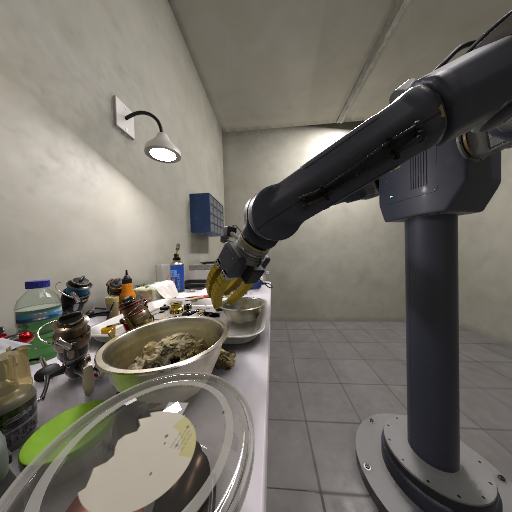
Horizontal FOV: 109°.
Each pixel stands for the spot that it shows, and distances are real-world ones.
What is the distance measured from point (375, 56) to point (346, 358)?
2.553 meters

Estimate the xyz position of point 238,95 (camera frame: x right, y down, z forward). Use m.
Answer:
(-0.183, -1.682, 1.893)

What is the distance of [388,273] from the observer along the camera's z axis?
233.3 centimetres

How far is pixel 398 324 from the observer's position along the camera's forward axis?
7.384 feet

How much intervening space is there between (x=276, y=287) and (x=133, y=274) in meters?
1.872

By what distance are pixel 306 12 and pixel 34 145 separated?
6.060ft

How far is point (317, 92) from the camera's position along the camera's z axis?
1886mm

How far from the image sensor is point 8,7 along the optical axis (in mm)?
439

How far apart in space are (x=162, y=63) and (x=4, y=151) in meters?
1.130

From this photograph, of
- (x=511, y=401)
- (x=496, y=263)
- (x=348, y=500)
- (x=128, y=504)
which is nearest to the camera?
(x=128, y=504)

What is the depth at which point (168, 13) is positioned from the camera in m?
1.174

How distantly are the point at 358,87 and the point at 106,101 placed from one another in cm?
219.1

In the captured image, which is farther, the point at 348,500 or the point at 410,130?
the point at 348,500

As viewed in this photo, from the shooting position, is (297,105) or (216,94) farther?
(297,105)

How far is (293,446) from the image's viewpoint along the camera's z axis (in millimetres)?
880

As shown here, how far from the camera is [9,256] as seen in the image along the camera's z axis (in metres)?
0.428

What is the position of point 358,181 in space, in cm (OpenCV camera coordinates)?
(14.1, -10.3, 24.9)

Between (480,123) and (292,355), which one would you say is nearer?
(480,123)

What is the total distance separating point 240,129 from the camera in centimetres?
241.6

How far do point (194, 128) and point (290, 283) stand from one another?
1978mm

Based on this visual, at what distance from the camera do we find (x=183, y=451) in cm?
12.3

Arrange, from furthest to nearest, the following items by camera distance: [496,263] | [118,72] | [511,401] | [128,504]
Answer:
1. [496,263]
2. [511,401]
3. [118,72]
4. [128,504]

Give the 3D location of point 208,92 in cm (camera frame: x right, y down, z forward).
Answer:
(-48.6, -167.2, 184.7)
